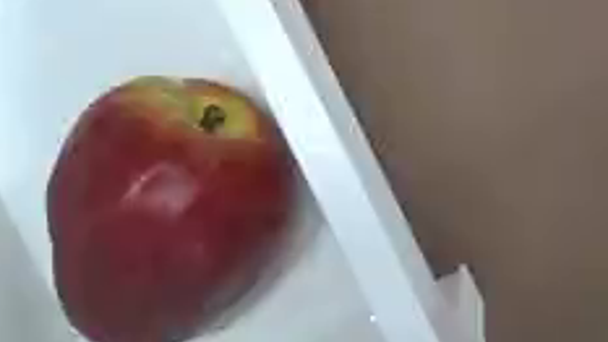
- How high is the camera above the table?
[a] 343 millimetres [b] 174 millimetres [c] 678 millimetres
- a
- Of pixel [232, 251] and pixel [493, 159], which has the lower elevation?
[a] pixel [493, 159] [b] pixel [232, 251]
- a
